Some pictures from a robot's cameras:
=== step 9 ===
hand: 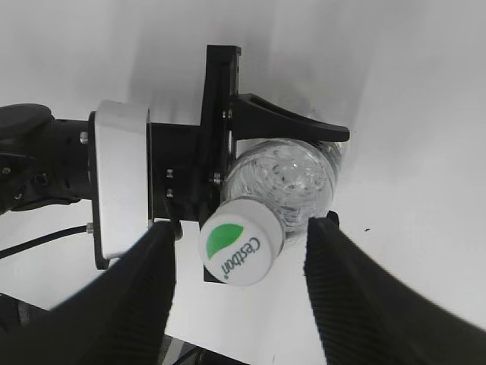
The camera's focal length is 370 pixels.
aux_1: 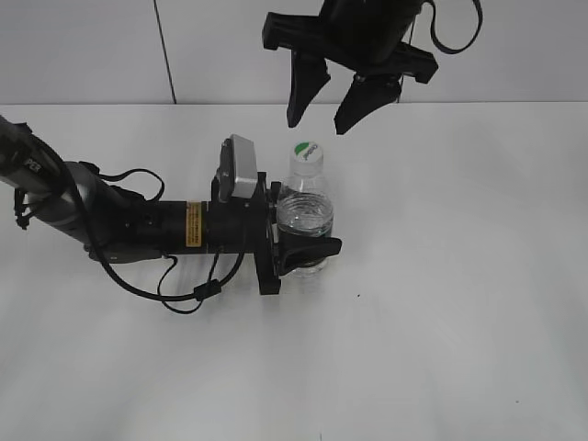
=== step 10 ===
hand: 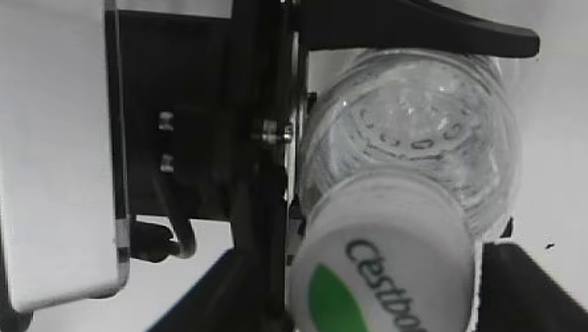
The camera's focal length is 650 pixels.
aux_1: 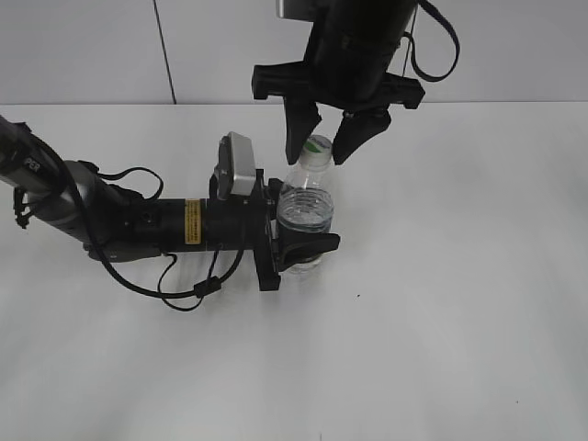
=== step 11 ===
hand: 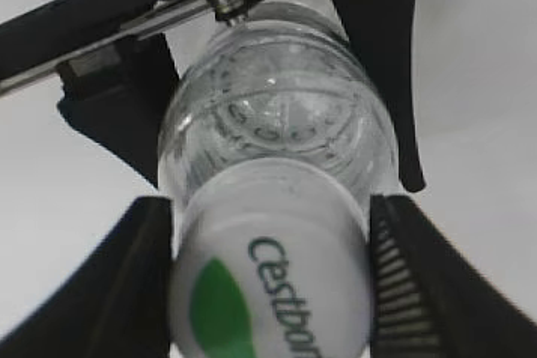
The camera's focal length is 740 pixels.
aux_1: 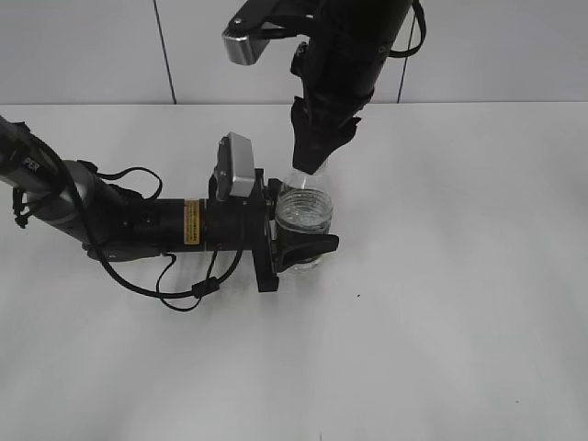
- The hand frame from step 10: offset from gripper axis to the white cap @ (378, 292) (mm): right: 1 / up: 10
